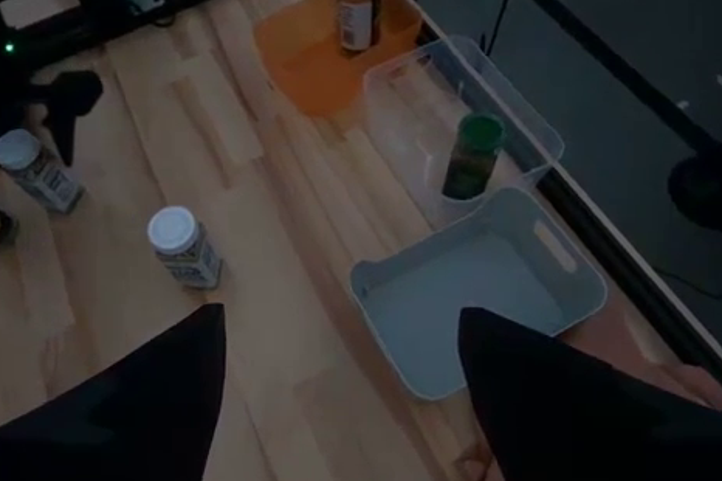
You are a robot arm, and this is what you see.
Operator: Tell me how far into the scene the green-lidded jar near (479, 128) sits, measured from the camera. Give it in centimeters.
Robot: 47.7 cm
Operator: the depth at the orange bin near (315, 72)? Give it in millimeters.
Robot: 673 mm
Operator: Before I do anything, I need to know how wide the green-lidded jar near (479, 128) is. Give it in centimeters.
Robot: 4.1 cm
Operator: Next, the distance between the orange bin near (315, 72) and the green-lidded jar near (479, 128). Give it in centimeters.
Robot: 27.4 cm
